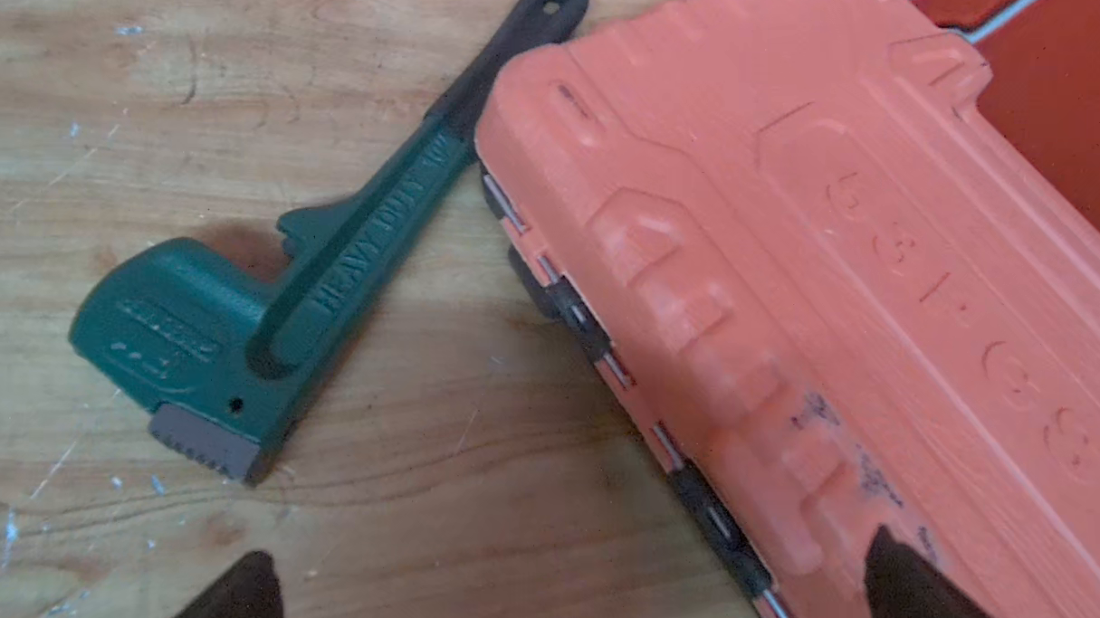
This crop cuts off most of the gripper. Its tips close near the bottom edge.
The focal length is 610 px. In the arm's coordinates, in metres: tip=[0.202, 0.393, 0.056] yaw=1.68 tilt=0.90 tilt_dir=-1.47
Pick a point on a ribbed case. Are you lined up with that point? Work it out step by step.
Ribbed case: pixel (949, 316)
Where the gripper would land if it went straight down: (1068, 204)
Gap right in the picture ≈ -0.002 m
Gap up in the picture ≈ -0.012 m
Picture right, in the arm's axes = (cos(yaw), sin(yaw)) = (cos(1.68), sin(1.68)) = (-0.109, 0.994)
Picture up, in the arm's axes = (-sin(yaw), cos(yaw)) = (-0.994, -0.109)
Move = gap right · picture right + gap up · picture up = -0.002 · (-0.109, 0.994) + (-0.012) · (-0.994, -0.109) = (0.012, -0.001) m
Target = tip + move = (0.202, 0.393) + (0.012, -0.001) = (0.214, 0.392) m
Distance to move = √(0.012² + (-0.001)²) = 0.012 m
Lined up (within 0.02 m)? 0.012 < 0.02, so yes
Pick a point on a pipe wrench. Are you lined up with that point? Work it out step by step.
Pipe wrench: pixel (252, 305)
Where the gripper would land if it went straight down: (1068, 204)
Gap right in the picture ≈ -0.115 m
Gap up in the picture ≈ -0.001 m
Picture right, in the arm's axes = (cos(yaw), sin(yaw)) = (cos(1.68), sin(1.68)) = (-0.109, 0.994)
Picture up, in the arm's axes = (-sin(yaw), cos(yaw)) = (-0.994, -0.109)
Move = gap right · picture right + gap up · picture up = -0.115 · (-0.109, 0.994) + (-0.001) · (-0.994, -0.109) = (0.014, -0.114) m
Target = tip + move = (0.202, 0.393) + (0.014, -0.114) = (0.216, 0.279) m
Distance to move = √(0.014² + (-0.114)²) = 0.115 m
Lined up (within 0.02 m)? 0.115 ≥ 0.02, so no
